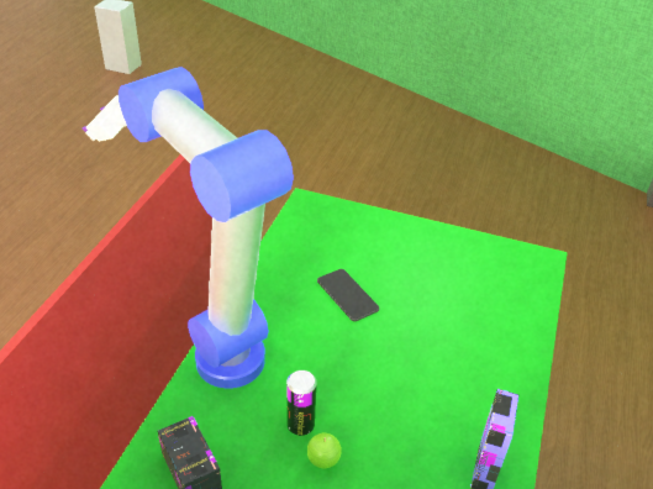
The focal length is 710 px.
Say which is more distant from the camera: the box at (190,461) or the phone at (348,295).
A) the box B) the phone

B

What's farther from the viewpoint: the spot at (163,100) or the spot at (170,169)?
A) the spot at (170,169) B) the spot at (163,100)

A

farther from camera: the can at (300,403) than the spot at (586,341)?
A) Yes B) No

B

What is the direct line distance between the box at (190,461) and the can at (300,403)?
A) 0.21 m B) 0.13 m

A

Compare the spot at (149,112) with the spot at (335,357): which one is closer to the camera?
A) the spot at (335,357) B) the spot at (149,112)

B

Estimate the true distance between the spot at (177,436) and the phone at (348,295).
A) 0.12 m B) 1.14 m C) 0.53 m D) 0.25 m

C

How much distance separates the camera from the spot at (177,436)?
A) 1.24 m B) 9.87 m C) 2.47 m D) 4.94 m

A

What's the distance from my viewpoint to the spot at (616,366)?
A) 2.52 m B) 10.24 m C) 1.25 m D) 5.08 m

A

